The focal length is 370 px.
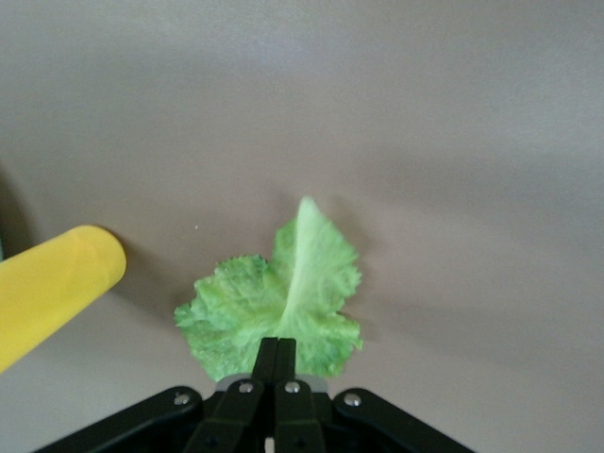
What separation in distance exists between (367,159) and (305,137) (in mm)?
37

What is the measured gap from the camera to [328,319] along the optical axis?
0.723 feet

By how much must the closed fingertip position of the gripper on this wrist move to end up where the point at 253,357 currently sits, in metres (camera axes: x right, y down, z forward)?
(-0.021, 0.020, 0.061)

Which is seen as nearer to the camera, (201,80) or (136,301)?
(201,80)

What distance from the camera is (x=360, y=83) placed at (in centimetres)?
19.2

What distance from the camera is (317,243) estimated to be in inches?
8.47

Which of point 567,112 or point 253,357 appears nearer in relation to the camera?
point 567,112

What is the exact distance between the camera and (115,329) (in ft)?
0.93

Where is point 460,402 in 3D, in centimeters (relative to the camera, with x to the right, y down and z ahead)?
(10.9, 12.2, 25.3)

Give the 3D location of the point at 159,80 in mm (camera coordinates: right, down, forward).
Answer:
(-83, -85, 209)

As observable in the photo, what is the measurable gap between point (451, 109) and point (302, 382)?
0.502 ft

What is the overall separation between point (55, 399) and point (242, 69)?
1.102 feet

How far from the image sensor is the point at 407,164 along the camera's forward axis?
0.665ft

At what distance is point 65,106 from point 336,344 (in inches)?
8.76

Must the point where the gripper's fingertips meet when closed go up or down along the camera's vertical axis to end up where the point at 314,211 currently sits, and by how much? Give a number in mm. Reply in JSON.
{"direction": "up", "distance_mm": 69}

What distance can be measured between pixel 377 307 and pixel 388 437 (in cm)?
14.6

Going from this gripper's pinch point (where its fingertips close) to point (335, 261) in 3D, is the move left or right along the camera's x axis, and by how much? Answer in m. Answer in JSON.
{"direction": "right", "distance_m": 0.030}

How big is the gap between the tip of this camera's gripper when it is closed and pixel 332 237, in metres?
0.08

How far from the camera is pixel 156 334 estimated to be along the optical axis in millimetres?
279

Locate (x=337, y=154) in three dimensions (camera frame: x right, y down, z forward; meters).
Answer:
(0.019, -0.042, 0.207)

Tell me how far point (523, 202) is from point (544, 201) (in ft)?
0.03

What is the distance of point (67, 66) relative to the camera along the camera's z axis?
0.708 feet

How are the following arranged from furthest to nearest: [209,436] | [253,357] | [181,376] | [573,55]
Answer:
[181,376], [253,357], [573,55], [209,436]

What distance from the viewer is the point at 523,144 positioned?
189 millimetres

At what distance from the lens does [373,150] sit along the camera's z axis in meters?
0.20

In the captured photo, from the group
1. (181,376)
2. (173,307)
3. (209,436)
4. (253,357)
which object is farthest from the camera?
(181,376)
